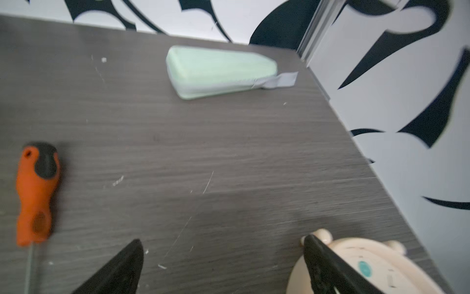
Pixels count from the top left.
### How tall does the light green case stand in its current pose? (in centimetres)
4.7 cm

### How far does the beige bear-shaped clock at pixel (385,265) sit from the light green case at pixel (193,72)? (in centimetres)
26.6 cm

